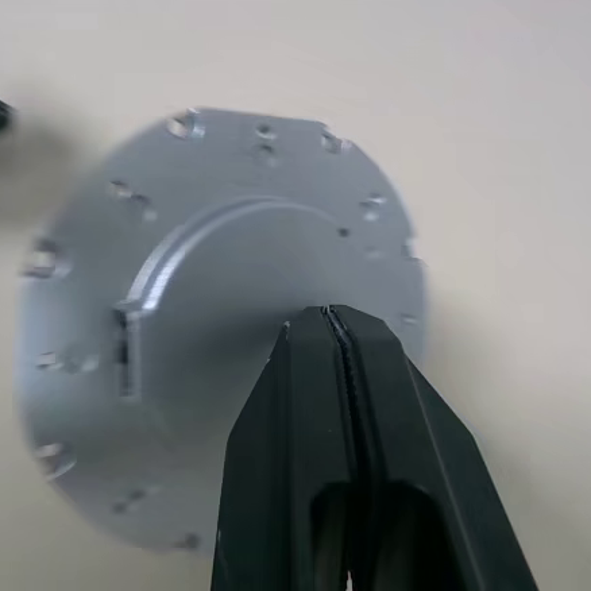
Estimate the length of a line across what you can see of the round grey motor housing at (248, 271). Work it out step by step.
Real size: about 8.6 cm
Edge pixels: (42, 462), (369, 161)
Size in the image = sqrt((369 - 42)^2 + (462 - 161)^2) = 444 px
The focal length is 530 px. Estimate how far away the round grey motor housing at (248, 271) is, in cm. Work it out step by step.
Depth = focal length * real size / size in the image = 530 * 8.6 / 444 = 10.3 cm
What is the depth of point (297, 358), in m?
0.073
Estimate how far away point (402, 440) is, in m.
0.061
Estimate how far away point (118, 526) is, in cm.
8.9
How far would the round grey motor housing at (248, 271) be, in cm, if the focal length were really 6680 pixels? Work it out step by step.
Depth = focal length * real size / size in the image = 6680 * 8.6 / 444 = 129.4 cm
